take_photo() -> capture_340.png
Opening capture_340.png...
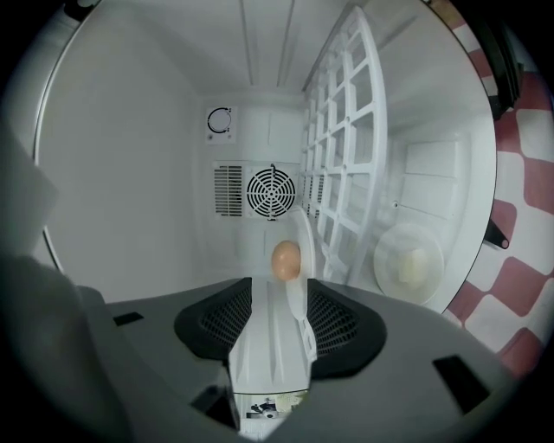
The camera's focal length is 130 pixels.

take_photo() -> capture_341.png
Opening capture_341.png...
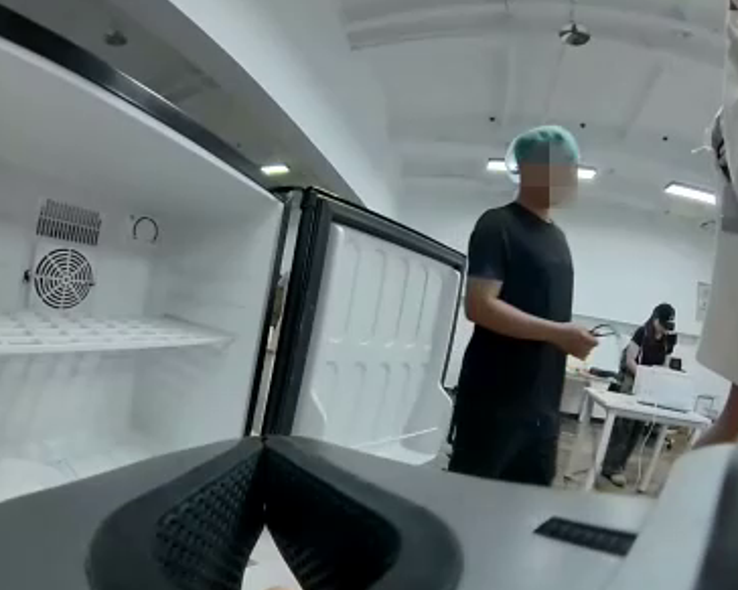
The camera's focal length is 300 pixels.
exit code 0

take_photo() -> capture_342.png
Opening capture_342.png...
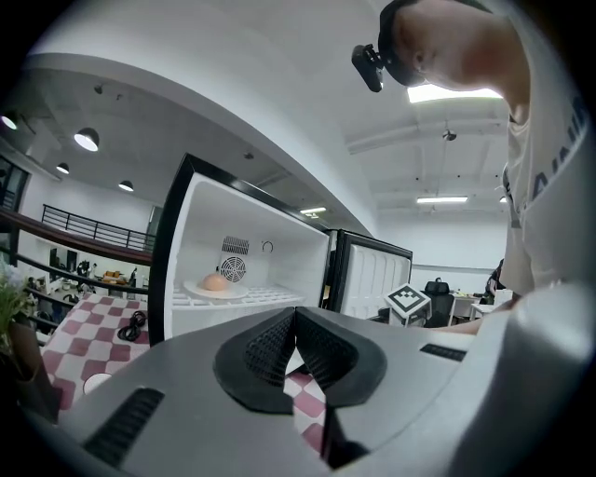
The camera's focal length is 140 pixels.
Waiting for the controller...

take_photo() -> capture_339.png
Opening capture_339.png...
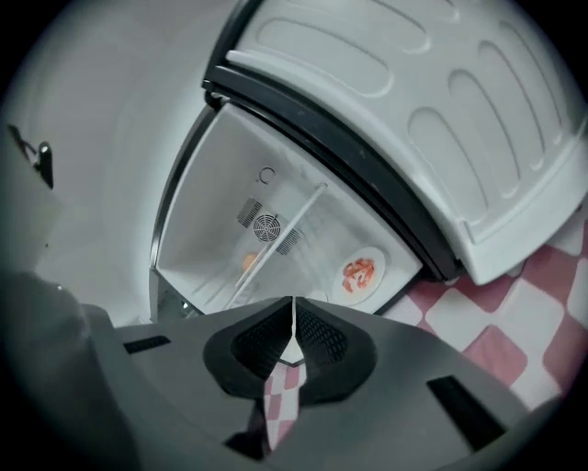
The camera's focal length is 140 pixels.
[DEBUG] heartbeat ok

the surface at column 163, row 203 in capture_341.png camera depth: 0.353 m
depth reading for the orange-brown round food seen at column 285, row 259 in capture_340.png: 0.146 m
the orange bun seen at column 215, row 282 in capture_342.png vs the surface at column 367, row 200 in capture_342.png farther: The surface at column 367, row 200 in capture_342.png
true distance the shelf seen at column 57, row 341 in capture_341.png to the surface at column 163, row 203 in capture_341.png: 0.262 m
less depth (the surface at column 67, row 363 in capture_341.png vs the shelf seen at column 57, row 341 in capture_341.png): The shelf seen at column 57, row 341 in capture_341.png
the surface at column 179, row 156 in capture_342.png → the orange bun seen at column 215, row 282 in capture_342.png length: 3.723 m
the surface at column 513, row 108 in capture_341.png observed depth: 3.069 m
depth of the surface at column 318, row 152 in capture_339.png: 0.128 m
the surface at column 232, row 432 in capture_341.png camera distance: 0.379 m
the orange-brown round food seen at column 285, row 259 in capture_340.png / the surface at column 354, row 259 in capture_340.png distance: 0.082 m
